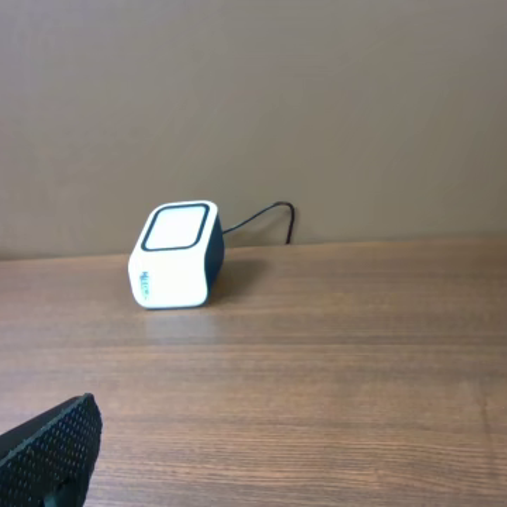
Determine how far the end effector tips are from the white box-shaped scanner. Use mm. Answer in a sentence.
The fingertips are 439 mm from the white box-shaped scanner.
